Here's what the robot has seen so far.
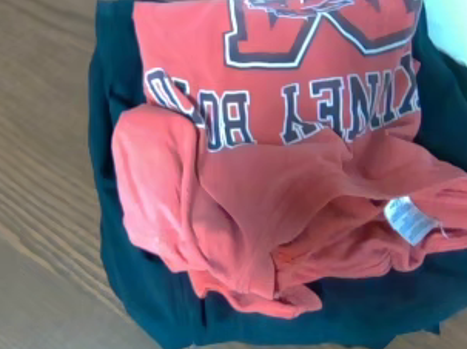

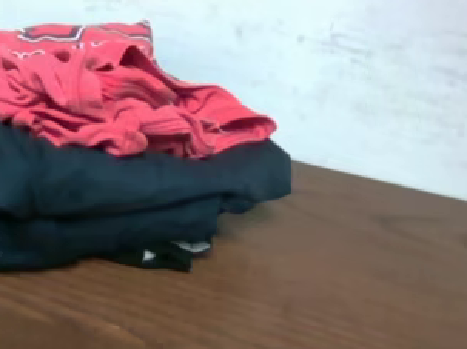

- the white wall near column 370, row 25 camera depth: 0.568 m
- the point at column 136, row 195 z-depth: 0.329 m
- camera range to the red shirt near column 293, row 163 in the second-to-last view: 0.314 m
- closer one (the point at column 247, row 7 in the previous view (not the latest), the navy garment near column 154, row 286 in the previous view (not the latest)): The navy garment near column 154, row 286 in the previous view (not the latest)
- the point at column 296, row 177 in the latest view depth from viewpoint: 0.599 m
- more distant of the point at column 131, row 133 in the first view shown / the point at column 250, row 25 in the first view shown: The point at column 250, row 25 in the first view shown
